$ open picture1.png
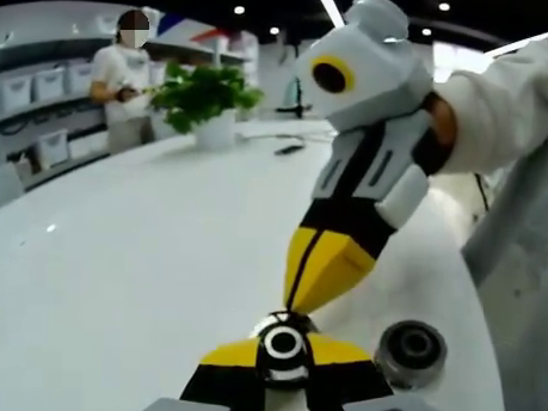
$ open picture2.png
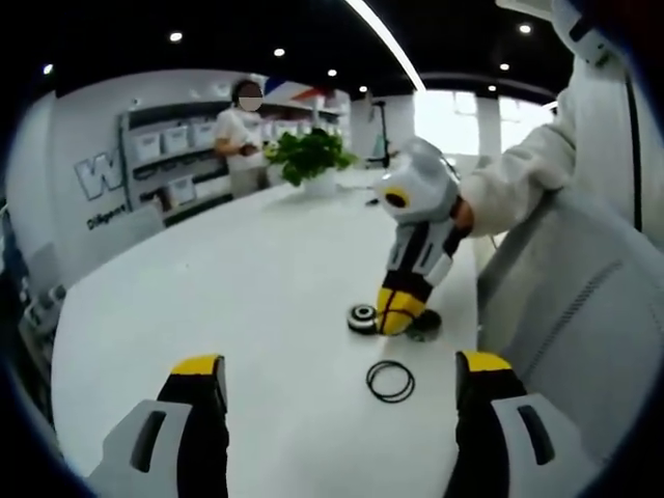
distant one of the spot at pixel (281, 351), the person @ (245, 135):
The person @ (245, 135)
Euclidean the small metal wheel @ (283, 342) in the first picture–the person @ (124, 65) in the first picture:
63.3 inches
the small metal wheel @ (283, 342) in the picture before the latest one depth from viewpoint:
4.7 inches
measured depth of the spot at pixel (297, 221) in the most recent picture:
26.1 inches
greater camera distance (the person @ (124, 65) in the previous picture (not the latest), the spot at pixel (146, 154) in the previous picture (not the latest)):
The person @ (124, 65) in the previous picture (not the latest)
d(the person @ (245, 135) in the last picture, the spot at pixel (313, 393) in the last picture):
65.2 inches
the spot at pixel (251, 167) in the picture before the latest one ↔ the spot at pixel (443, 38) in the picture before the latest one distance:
219.1 inches
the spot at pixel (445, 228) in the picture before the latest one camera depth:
10.3 inches
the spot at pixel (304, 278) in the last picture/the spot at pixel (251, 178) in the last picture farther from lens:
The spot at pixel (251, 178) in the last picture
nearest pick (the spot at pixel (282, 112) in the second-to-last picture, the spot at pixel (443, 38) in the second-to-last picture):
The spot at pixel (282, 112) in the second-to-last picture
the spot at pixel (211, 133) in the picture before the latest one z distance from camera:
30.0 inches
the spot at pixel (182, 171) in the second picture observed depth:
78.8 inches
